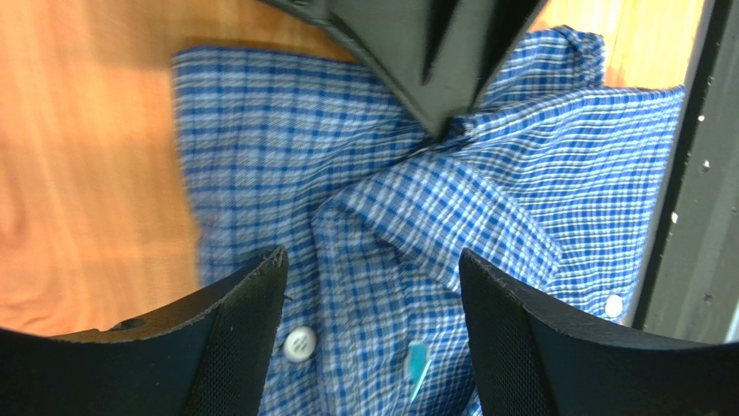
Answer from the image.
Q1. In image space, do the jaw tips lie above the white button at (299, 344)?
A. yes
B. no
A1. A

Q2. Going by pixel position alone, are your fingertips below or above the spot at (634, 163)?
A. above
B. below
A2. B

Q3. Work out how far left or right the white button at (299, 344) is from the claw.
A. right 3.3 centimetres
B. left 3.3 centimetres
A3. B

